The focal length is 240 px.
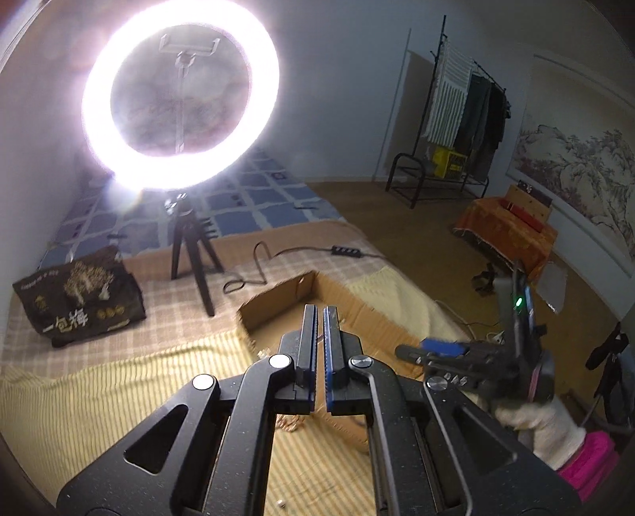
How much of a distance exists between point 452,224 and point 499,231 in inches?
18.63

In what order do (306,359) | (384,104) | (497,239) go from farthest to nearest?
(384,104) → (497,239) → (306,359)

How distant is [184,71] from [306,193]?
717 millimetres

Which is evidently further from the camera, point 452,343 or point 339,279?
point 339,279

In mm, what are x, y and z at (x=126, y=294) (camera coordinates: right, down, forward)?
(-302, 70, 294)

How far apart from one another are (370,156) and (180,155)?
6.725 ft

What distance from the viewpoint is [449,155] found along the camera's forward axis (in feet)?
6.041

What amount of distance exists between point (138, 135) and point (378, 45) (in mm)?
2024

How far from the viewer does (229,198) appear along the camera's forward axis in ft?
2.585

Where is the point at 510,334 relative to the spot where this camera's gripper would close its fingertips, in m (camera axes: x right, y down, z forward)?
(0.158, 0.034, 0.015)

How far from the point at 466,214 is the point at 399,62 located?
1.410 metres

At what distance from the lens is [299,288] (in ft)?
1.362

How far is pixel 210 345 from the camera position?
32.7cm

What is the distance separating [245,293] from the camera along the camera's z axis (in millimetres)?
440

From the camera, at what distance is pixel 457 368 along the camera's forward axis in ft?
0.550

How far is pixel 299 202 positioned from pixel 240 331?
1.914 feet

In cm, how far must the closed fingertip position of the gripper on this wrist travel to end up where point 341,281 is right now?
38.3

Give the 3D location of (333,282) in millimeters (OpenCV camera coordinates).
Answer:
(26, 53, 409)

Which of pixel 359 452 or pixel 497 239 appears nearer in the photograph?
pixel 359 452

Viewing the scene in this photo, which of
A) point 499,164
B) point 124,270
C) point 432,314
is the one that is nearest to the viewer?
point 124,270

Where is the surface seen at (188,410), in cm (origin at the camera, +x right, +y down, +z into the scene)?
(-4.0, 5.0, 5.6)

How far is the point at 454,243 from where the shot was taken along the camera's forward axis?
4.901ft

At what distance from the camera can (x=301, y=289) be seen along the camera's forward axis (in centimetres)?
42.1

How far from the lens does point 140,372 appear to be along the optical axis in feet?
0.840

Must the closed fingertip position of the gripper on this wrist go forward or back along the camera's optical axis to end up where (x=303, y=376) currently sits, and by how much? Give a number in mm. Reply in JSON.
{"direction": "back", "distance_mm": 52}

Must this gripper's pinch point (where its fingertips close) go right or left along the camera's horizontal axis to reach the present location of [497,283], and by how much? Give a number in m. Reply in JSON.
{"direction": "right", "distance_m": 0.152}

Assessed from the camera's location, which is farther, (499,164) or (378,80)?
(499,164)
